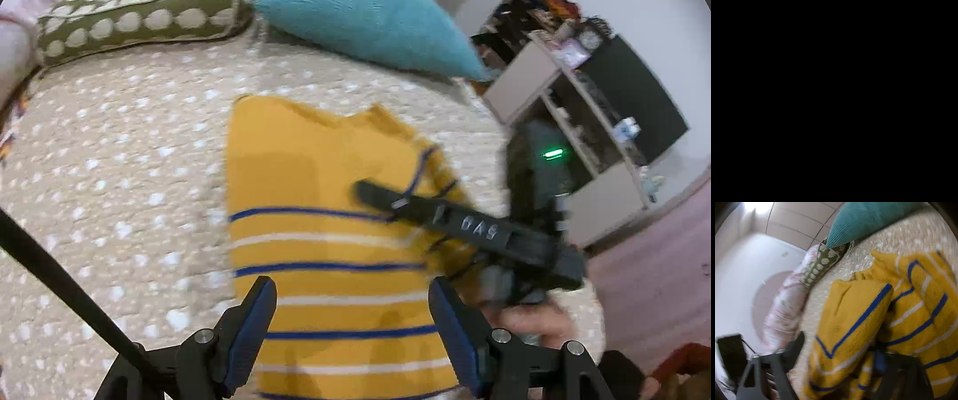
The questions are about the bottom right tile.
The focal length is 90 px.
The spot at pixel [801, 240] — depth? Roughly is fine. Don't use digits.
sixty-seven inches
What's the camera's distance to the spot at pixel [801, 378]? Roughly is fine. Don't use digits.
twelve inches
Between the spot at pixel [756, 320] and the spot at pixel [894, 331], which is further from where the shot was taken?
the spot at pixel [756, 320]
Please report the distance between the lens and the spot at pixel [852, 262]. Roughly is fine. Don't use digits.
eleven inches
